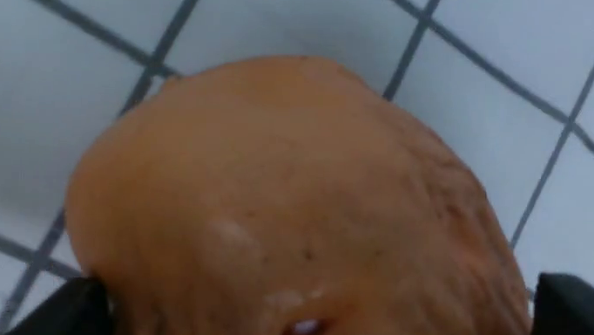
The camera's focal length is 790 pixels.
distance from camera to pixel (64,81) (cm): 15.0
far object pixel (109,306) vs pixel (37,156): pixel (37,156)
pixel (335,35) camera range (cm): 17.5
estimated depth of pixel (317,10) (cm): 17.2
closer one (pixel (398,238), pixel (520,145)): pixel (398,238)
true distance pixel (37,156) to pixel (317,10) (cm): 6.7
